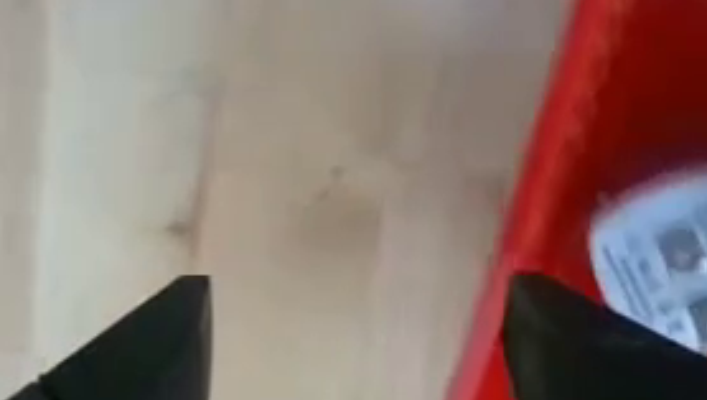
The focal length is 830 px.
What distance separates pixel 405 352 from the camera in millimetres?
206

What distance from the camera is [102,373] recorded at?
0.249 feet

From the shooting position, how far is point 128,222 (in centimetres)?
21.4

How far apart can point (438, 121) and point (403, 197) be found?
0.020 m

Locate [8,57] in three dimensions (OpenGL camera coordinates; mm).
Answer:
(-90, 37, -209)

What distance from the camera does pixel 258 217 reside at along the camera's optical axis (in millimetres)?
205

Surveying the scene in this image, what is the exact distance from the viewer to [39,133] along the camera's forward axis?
0.213 m

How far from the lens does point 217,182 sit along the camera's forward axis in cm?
20.5

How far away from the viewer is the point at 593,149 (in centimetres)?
17.7

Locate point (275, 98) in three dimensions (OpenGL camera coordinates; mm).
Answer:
(-19, 24, -195)

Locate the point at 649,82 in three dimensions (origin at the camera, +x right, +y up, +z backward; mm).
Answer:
(60, 24, -171)

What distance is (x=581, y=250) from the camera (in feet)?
0.578

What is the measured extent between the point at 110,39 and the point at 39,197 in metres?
0.049

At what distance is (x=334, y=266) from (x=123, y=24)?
7.9cm

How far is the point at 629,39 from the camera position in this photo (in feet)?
0.557

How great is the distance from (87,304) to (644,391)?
0.179 metres

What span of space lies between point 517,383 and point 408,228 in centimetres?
9.5
